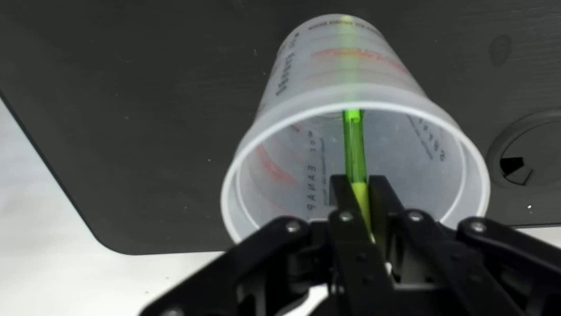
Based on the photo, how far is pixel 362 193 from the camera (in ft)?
0.537

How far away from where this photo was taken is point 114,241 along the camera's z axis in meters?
0.324

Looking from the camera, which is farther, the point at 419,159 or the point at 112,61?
the point at 112,61

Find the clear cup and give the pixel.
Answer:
(450, 142)

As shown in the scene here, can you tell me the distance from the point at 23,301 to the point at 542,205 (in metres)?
0.568

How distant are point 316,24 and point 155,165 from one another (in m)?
0.151

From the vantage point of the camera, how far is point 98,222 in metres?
0.310

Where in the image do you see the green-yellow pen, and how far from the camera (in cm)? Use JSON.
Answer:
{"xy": [354, 150], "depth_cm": 17.7}

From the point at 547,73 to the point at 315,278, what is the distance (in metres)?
0.186

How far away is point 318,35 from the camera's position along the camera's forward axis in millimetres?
172

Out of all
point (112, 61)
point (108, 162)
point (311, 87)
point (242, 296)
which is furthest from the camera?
point (108, 162)

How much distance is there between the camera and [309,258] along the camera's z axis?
0.120 meters

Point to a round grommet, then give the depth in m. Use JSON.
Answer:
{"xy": [545, 147], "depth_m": 0.242}

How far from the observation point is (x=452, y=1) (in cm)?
18.9

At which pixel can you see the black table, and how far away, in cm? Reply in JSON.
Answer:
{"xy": [152, 142], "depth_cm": 25.5}

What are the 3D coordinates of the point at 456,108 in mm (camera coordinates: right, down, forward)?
(108, -30, 227)

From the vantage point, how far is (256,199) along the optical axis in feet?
0.544

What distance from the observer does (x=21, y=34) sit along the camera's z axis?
0.212 metres

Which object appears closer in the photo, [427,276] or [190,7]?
[427,276]

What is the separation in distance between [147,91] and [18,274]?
1.384 ft

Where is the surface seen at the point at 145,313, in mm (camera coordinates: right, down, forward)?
(-30, 35, 85)
